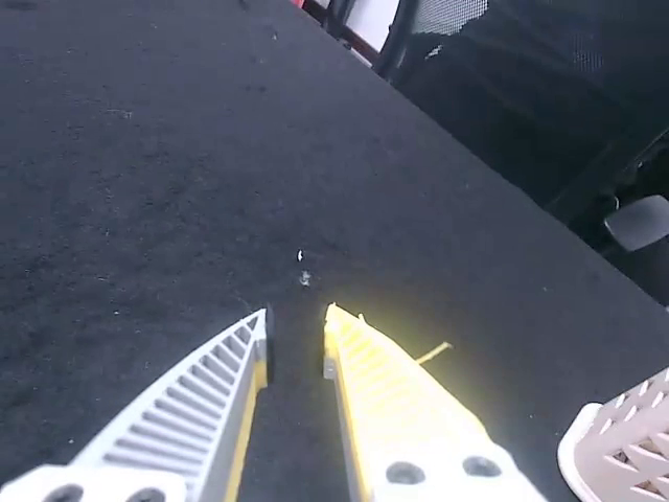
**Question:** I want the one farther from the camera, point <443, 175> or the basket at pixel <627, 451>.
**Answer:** Point <443, 175>

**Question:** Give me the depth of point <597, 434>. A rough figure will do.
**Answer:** 10 inches

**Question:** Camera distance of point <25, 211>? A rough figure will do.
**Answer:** 9 inches

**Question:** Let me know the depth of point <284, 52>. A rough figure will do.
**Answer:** 17 inches

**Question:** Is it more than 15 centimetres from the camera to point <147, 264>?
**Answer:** Yes

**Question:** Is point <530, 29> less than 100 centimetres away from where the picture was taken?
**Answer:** Yes

